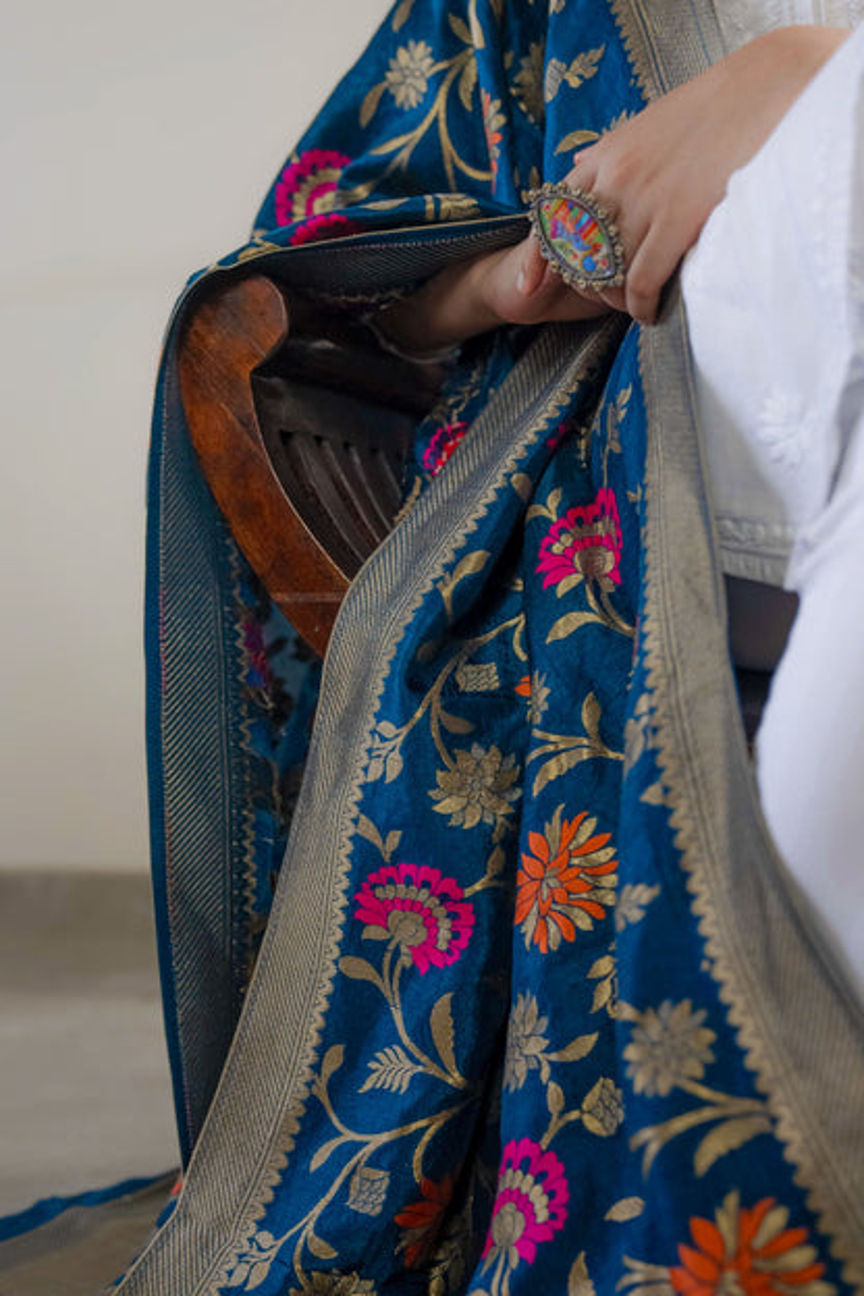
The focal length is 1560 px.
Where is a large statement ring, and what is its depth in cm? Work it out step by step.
Position in the image: (576, 237)
Opposite edges: (541, 187), (615, 287)
Size in the image = √((615 − 541)² + (287 − 187)²) = 124 px
Real size ≈ 4.7 cm
Depth = focal length × real size / size in the image = 1560 × 4.7 / 124 = 59.1 cm
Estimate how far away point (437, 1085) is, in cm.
54.0
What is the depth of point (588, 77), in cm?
67.1
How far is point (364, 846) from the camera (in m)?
0.567
